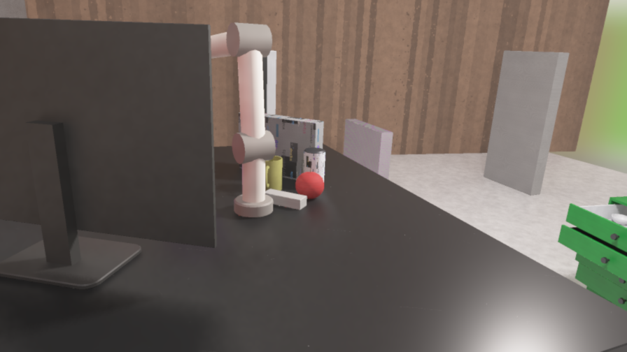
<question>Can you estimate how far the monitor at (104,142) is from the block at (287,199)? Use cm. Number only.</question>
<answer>52.4</answer>
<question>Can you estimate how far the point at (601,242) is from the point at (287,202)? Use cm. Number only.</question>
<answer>170.9</answer>
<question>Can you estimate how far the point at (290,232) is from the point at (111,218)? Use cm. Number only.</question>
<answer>39.4</answer>
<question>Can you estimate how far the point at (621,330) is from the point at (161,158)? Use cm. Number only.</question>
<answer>81.9</answer>
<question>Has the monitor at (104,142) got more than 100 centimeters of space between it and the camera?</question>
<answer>no</answer>
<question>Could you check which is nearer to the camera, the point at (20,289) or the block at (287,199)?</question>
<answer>point at (20,289)</answer>
